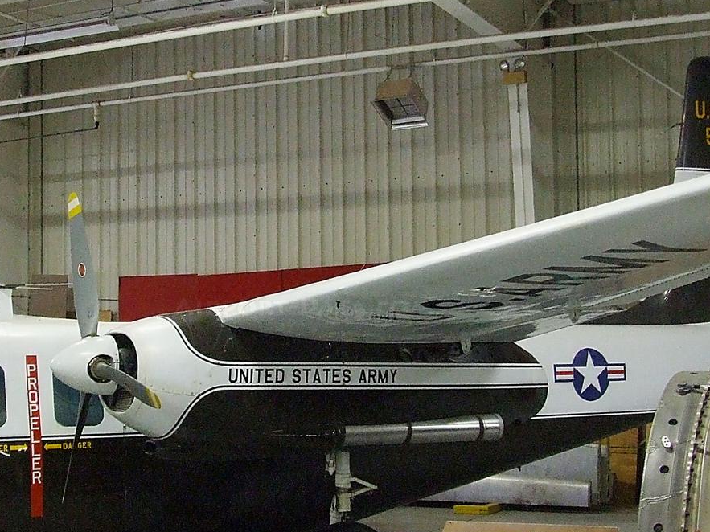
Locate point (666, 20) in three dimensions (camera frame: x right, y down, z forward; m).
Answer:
(3.16, -2.49, 11.23)

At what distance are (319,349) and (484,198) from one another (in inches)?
329

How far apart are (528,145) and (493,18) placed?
169 cm

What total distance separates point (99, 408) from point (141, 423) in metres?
0.90

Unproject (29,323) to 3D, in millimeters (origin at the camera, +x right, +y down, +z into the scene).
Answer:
(-2458, 434, 7996)

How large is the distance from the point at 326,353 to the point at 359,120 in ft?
30.5

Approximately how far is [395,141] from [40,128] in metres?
6.97

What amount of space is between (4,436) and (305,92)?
1009 centimetres

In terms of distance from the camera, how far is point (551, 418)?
8.53 metres

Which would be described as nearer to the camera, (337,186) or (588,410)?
(588,410)

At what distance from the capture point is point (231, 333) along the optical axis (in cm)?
701

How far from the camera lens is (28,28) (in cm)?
1738

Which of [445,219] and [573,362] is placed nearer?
[573,362]

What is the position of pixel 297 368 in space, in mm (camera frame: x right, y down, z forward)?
(-386, 690, 7195)

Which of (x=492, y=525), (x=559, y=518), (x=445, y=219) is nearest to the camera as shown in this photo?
(x=492, y=525)

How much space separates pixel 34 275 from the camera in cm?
1877

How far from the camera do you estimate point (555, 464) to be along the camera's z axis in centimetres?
1357

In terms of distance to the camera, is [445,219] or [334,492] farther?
[445,219]

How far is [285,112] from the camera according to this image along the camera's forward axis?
55.0 ft

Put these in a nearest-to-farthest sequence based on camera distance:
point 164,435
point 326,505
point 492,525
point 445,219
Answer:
point 492,525 < point 164,435 < point 326,505 < point 445,219

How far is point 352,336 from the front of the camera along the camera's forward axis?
24.0 ft

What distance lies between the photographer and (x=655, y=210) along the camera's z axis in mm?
4837

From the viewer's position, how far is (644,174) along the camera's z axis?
14.9 meters
